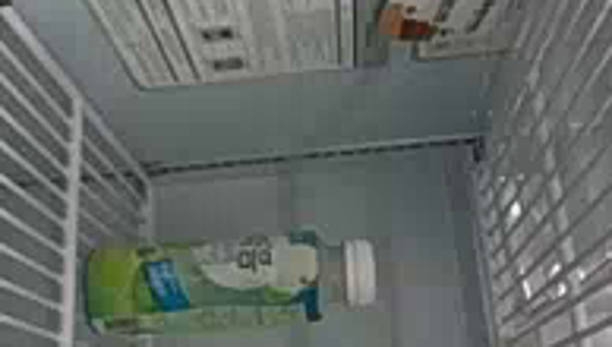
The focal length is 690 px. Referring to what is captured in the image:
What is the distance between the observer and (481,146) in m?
0.552

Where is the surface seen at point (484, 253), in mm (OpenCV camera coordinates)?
(141, 65, 554)

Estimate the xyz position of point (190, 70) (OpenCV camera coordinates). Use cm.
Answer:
(-7.4, -6.5, 43.7)

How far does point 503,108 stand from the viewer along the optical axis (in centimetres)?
48.1

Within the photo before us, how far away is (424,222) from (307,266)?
20.1cm

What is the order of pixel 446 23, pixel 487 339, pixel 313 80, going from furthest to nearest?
pixel 487 339 → pixel 313 80 → pixel 446 23

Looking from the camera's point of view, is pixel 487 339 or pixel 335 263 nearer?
pixel 335 263

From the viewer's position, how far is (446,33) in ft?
1.339

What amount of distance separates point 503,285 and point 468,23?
0.213 m

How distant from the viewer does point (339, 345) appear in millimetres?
548

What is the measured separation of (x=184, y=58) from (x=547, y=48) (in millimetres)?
209

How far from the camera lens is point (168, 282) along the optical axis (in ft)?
1.318

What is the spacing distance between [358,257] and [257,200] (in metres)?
0.195

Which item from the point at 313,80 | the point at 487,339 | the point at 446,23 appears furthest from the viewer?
the point at 487,339

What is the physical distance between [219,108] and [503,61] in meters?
0.193

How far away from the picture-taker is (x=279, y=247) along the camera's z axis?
405 mm

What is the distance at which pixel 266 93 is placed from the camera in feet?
1.546

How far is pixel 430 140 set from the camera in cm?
56.2

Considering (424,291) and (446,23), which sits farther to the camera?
(424,291)

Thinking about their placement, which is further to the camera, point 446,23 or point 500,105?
point 500,105

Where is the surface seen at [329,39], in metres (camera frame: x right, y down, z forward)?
(0.013, -0.080, 0.416)

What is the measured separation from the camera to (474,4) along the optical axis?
0.385 metres

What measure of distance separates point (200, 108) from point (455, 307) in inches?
10.14
